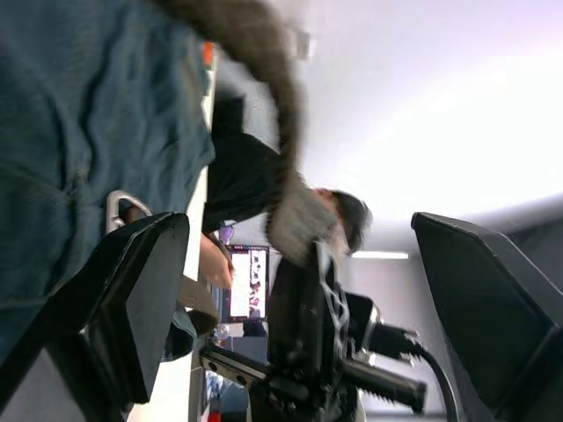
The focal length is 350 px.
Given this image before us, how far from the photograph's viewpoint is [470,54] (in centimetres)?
86.4

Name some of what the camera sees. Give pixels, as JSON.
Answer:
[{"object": "silver ring", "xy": [119, 206]}]

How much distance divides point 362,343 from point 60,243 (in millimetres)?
170

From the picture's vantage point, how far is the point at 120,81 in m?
0.198

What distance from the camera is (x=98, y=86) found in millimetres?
173

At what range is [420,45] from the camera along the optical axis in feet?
2.750

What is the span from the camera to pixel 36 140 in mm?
122

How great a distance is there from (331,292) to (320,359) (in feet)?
0.097

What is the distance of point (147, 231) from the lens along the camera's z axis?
0.248 ft

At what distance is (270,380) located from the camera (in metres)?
0.163

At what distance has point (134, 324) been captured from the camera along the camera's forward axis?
0.204ft

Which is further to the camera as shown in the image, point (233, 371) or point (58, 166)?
point (233, 371)

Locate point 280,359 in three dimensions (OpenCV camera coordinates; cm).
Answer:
(0.0, 7.1, 16.3)

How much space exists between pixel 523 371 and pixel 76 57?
0.190m

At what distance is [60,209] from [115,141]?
2.73 inches

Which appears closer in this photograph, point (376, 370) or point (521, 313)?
point (521, 313)

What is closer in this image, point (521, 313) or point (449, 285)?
point (521, 313)

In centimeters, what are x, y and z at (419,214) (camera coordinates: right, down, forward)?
(4.1, 0.1, 10.2)
